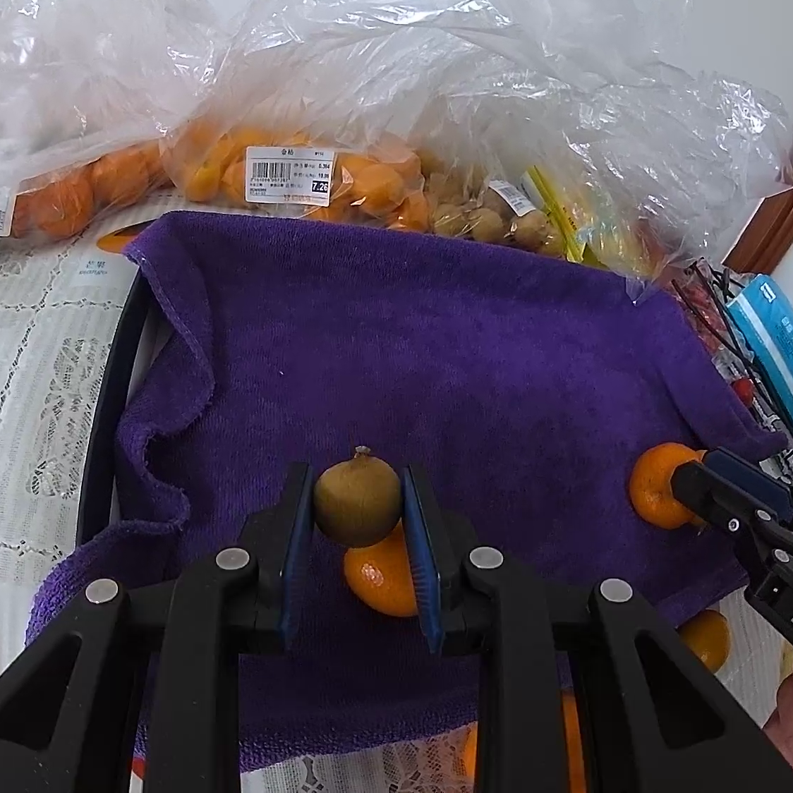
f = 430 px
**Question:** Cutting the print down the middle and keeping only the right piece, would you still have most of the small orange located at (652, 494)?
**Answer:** Yes.

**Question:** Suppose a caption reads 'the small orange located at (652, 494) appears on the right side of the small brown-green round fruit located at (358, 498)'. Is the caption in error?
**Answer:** No.

